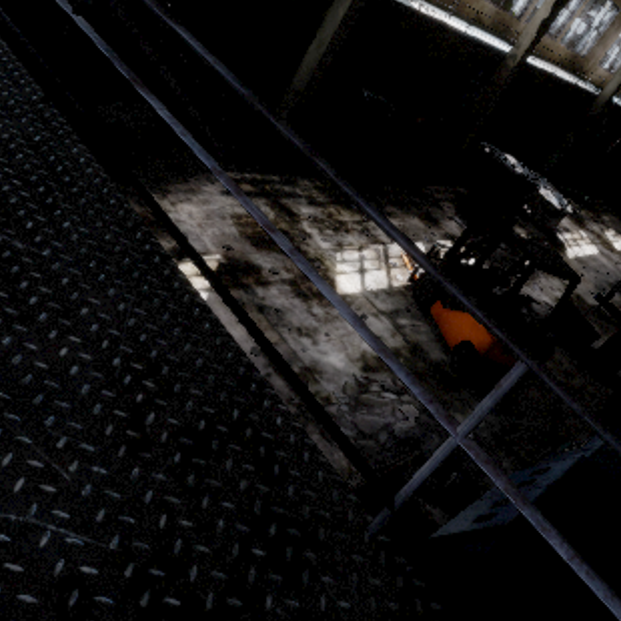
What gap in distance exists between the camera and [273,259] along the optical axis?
437 inches

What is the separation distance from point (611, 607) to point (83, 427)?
120cm

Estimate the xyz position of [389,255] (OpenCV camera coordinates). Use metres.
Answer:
(1.69, -1.23, 13.73)

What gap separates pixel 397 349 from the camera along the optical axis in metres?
10.9

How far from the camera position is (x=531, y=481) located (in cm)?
708

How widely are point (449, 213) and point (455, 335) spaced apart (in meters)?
7.51

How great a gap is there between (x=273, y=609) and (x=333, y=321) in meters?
9.13

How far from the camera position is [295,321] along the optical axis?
9.99 metres

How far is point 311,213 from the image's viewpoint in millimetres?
13350

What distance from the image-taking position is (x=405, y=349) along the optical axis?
435 inches

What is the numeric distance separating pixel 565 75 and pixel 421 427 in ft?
81.4

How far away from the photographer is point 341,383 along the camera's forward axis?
940 cm

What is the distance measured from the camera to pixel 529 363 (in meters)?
1.41

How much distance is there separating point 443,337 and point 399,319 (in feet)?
3.22

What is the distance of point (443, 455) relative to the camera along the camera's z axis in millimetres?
1583

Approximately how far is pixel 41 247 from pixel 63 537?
95 cm

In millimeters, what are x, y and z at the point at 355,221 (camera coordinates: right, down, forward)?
(1004, -2036, 14212)

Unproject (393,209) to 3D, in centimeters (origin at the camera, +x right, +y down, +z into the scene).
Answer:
(209, -260, 1602)
